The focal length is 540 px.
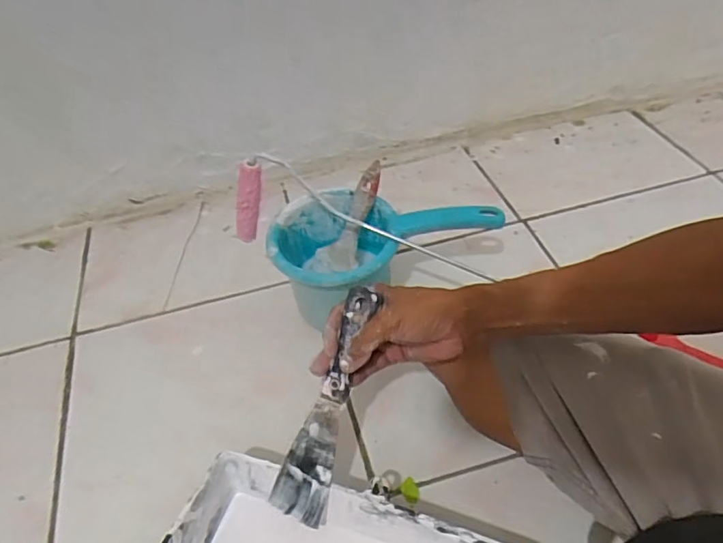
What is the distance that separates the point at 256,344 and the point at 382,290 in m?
0.250

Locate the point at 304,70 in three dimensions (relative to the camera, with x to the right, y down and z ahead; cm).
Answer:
(-8.1, -28.6, 77.1)

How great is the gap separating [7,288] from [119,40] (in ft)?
1.253

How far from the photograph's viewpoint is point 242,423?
1.931 feet

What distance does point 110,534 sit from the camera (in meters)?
0.516

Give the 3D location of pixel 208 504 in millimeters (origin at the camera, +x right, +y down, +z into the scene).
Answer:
(-133, 202, 470)

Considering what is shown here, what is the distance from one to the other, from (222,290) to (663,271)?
0.529 metres

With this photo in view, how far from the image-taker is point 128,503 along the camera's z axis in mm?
535

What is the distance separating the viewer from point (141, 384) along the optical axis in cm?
63.0

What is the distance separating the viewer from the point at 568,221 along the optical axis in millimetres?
764

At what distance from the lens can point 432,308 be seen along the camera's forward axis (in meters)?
0.430

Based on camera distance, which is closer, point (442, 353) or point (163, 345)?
point (442, 353)

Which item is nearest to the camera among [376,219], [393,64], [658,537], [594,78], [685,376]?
[658,537]

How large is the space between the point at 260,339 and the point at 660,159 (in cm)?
67.0

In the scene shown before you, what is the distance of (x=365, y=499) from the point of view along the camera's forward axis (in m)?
0.455

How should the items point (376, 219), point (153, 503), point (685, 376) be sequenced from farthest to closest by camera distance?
point (376, 219)
point (153, 503)
point (685, 376)

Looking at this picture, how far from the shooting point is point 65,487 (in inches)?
21.73

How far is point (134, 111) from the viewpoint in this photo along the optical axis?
2.506ft

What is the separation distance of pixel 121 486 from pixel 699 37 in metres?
1.110

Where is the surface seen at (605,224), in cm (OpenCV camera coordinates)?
(34.1, -6.6, 75.8)

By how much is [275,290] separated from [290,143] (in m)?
0.288

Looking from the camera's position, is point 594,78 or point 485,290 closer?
point 485,290

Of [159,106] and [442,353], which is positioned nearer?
[442,353]
